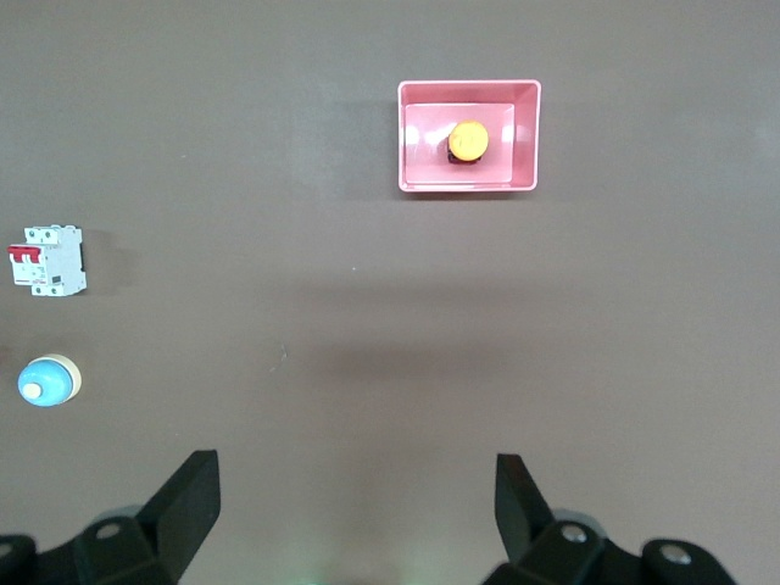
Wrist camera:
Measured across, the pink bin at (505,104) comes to 6 inches.
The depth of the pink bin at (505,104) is 21 inches.
